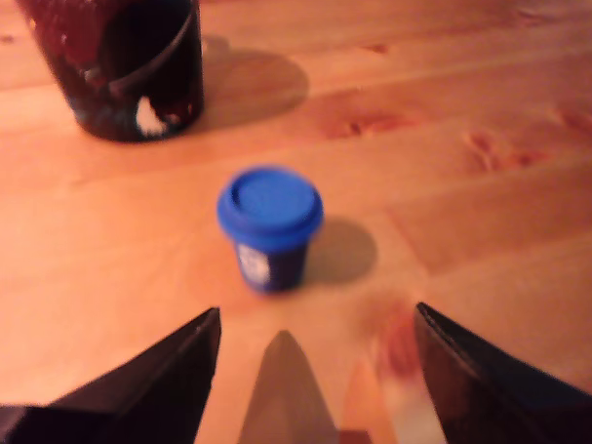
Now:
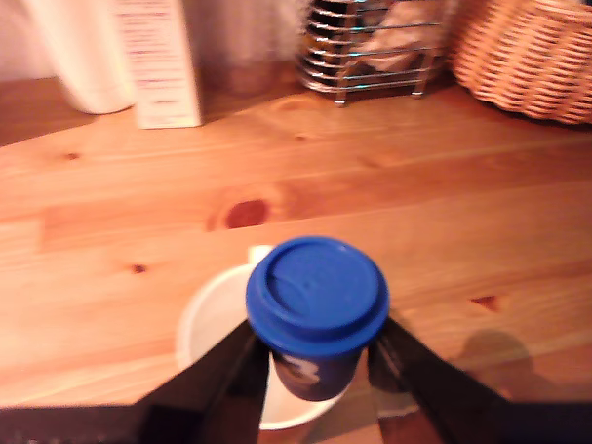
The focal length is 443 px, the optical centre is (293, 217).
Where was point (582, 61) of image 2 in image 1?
out of view
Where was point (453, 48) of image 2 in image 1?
out of view
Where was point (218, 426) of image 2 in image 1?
on the gripper
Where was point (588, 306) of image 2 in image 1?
[479, 49]
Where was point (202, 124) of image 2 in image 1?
out of view
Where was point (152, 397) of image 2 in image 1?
on the gripper
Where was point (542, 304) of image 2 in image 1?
[434, 48]
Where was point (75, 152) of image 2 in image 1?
out of view
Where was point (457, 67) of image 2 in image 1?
out of view
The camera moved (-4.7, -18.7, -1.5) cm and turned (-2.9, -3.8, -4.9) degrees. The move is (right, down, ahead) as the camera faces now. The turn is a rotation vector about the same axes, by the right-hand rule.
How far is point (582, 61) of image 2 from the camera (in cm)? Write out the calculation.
In image 1: out of view, so can't triangulate
Depth by eye ≈ 37.3 cm
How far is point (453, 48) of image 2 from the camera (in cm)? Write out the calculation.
In image 1: out of view, so can't triangulate
Depth by eye ≈ 44.9 cm
